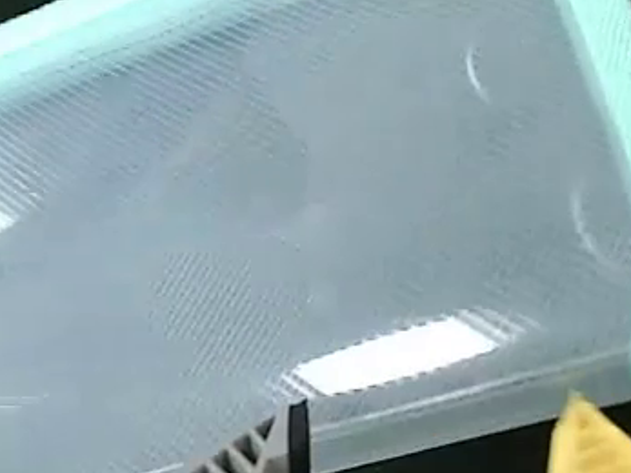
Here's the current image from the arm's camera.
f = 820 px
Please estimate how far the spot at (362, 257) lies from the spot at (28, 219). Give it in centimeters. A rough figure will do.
8 centimeters.
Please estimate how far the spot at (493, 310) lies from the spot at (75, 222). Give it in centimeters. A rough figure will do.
9 centimeters.
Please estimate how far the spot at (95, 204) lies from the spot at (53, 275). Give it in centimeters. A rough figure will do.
2 centimeters.
